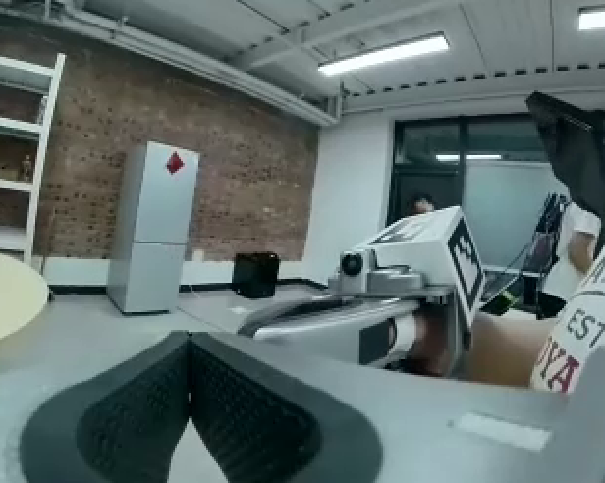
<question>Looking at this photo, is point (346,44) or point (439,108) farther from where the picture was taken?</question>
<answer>Probably point (439,108).</answer>
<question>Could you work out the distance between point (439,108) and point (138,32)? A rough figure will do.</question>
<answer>Roughly 350 cm.</answer>
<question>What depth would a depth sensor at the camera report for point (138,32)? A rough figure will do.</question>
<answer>178 cm or so.</answer>
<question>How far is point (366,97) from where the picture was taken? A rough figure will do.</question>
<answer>Close to 387 cm.</answer>
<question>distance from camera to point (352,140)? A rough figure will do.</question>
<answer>Close to 422 cm.</answer>
